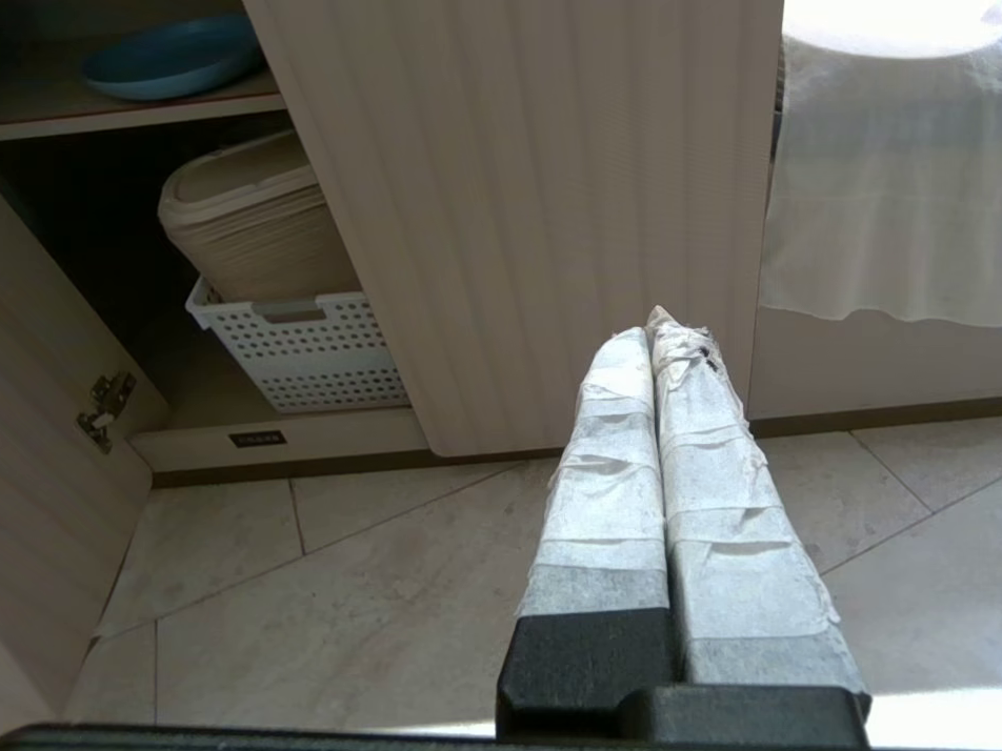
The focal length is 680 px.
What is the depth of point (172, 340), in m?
1.048
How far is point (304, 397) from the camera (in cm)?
91.4
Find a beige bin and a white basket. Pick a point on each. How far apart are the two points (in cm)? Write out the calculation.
Beige bin: at (243, 214), depth ~ 73.1 cm
White basket: at (304, 345), depth ~ 84.0 cm
Difference in the image plane ~ 14.0 cm
Depth difference = 84.0 - 73.1 = 10.9 cm
Distance = sqrt(difference in the image plane**2 + depth difference**2) = sqrt(14.0**2 + 10.9**2) = 17.7 cm
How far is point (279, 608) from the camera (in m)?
0.808
